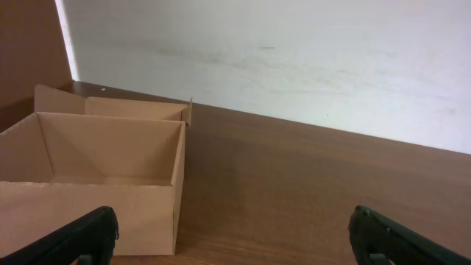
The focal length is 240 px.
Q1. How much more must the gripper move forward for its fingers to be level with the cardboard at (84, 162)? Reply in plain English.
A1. Counting only the direction the gripper points, the cardboard at (84, 162) is ahead of the jaw tips by 21.8 cm.

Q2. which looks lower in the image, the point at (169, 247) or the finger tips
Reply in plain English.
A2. In the image, the point at (169, 247) appears lower than the finger tips.

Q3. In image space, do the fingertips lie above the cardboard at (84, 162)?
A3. No.

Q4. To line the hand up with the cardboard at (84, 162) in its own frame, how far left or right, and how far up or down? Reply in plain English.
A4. The in-plane displacement from the gripper axis to the cardboard at (84, 162) amounts to 22.0 cm left and 11.7 cm down.

